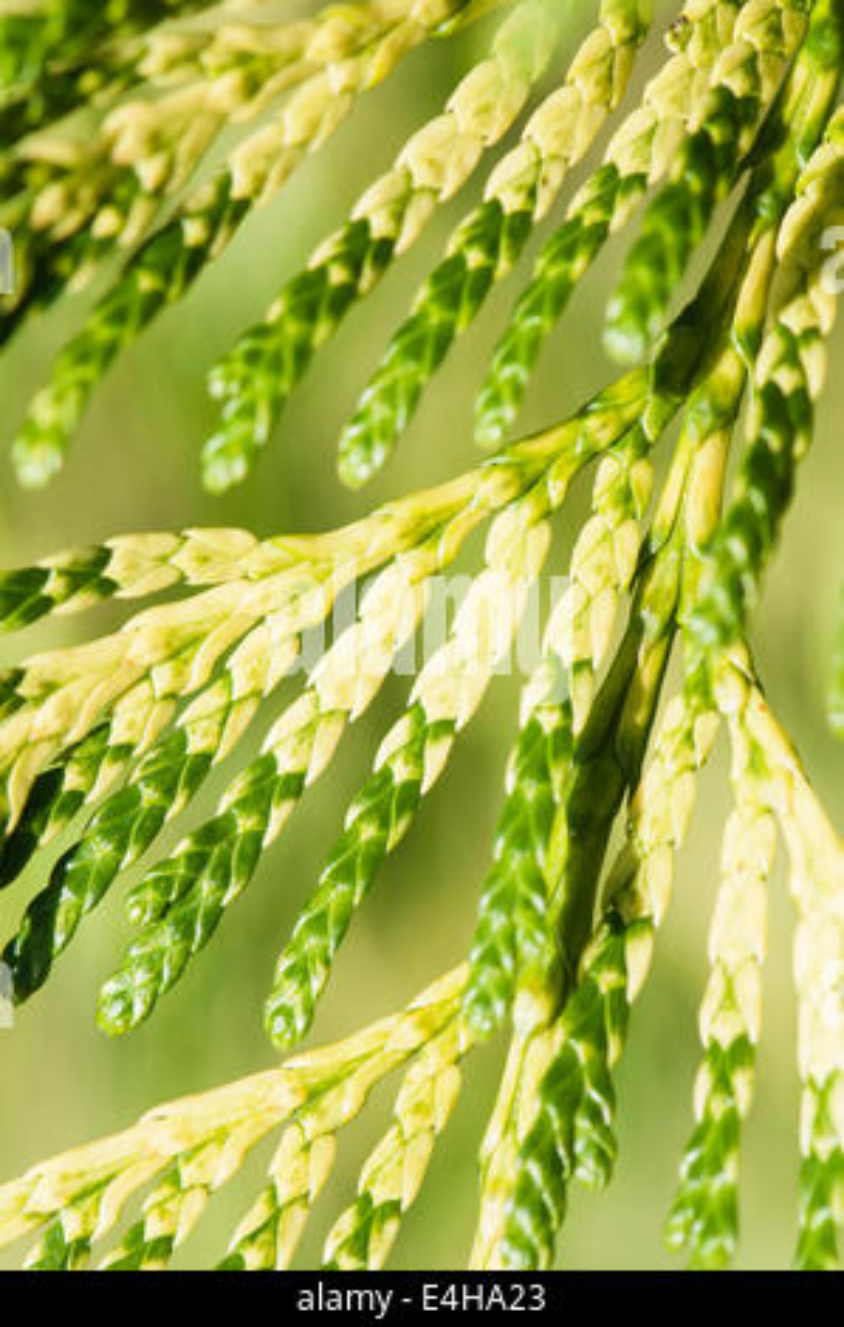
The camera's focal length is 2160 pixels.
[request] The thuja sprig at (729, 1029) — how wide is it in reality?
[reply] 0.003m
[request] What's your best estimate of how long the thuja sprig at (729, 1029) is?
[reply] 0.025m
[request] What's the camera's distance to the thuja sprig at (729, 1029)?
[reply] 0.103m
